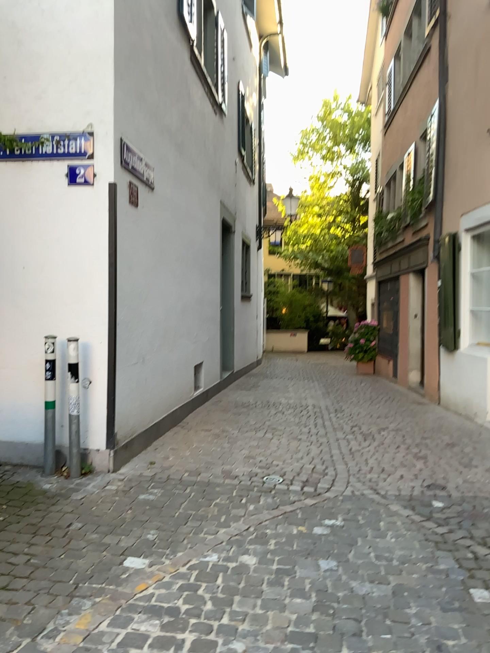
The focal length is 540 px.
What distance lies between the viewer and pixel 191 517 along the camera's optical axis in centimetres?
330

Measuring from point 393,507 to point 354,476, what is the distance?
2.18 ft

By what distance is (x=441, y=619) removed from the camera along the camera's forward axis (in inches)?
88.7

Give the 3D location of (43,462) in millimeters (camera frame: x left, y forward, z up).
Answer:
(1512, 4102, -1074)

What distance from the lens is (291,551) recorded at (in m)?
2.87

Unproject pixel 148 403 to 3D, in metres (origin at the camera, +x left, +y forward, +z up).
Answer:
(0.87, 4.95, -0.76)

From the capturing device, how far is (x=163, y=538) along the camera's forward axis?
9.84 feet

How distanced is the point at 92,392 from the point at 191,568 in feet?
5.95

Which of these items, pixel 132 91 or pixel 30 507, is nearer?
pixel 30 507

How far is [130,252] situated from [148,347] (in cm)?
90

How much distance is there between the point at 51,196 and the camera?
4141 millimetres

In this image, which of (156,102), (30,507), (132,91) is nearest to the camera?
(30,507)

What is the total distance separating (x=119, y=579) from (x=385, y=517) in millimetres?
1676

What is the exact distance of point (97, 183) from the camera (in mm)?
4078

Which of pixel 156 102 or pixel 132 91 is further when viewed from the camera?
pixel 156 102

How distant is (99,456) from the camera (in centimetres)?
405

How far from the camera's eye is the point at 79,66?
410 centimetres

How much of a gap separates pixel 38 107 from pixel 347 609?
3942mm

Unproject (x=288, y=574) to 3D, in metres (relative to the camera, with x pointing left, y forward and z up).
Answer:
(-0.21, 2.62, -1.22)

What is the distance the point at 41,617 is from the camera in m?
2.22

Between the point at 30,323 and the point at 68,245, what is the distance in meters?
0.68

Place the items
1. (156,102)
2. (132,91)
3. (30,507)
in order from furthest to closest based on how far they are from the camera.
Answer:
(156,102)
(132,91)
(30,507)
